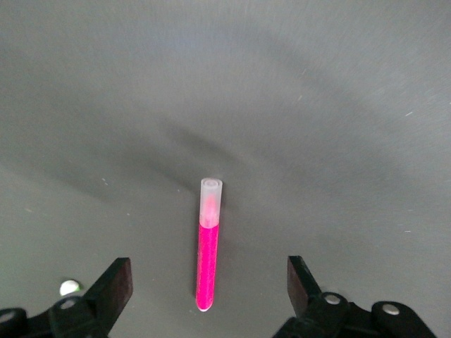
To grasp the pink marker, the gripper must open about fifteen millimetres.
